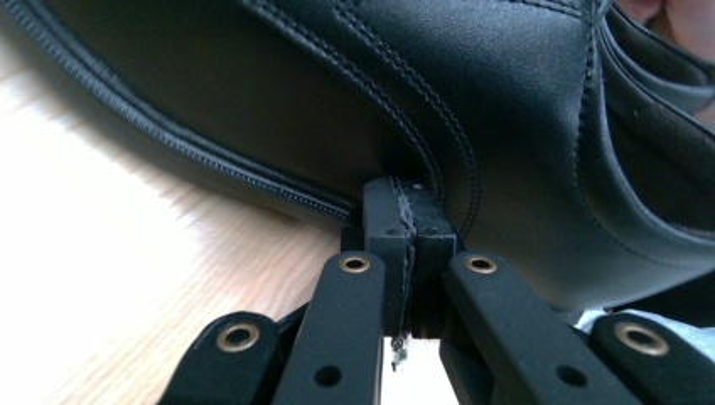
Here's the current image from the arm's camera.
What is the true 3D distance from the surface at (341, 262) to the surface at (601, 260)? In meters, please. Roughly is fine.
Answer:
Approximately 0.10 metres.
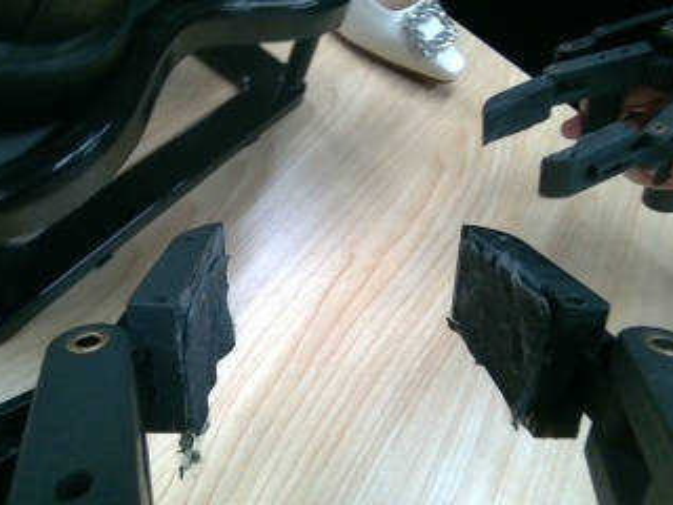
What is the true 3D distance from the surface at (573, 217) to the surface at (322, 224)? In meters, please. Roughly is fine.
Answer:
Approximately 0.23 metres.
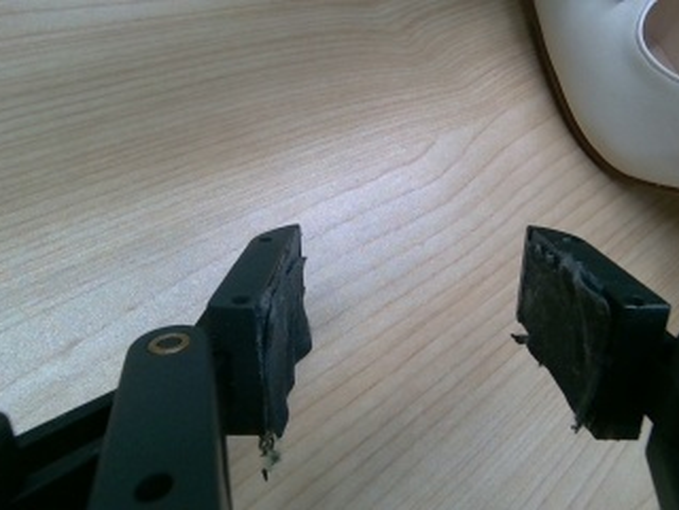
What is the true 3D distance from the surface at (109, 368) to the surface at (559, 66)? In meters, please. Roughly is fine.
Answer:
Approximately 0.20 metres.
